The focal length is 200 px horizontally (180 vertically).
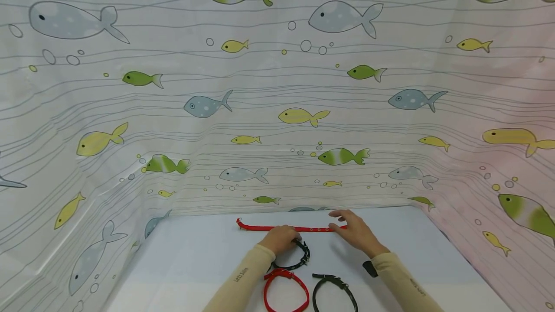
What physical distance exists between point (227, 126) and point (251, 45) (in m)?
0.243

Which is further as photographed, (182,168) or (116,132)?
(182,168)

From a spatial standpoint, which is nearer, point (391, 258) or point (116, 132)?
point (391, 258)

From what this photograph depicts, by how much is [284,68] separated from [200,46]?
0.665ft

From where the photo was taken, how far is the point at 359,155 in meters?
0.681

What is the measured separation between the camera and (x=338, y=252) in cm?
63.2

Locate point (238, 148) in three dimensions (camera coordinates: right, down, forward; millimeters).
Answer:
(-134, -27, 637)

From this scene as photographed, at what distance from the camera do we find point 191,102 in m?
0.527

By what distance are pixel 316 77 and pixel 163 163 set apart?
21.16 inches

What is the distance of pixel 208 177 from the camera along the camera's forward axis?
692 millimetres

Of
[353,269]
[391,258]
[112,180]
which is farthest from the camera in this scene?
[353,269]

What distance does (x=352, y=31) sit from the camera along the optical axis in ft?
1.585

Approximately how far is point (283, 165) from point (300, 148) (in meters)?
0.085

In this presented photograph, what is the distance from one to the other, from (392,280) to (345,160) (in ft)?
1.231

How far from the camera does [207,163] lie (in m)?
0.660

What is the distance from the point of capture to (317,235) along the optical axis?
0.688 m

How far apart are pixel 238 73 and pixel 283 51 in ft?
0.414

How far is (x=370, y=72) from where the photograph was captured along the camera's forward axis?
21.16 inches

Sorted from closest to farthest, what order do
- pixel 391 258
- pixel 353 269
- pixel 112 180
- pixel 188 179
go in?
pixel 391 258, pixel 112 180, pixel 353 269, pixel 188 179

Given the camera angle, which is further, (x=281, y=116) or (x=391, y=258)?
(x=281, y=116)

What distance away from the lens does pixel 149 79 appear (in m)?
0.503

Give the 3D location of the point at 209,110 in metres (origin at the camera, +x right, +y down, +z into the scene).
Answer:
(-0.190, -0.135, 0.537)

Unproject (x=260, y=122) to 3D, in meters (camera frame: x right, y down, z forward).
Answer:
(-0.061, -0.109, 0.593)
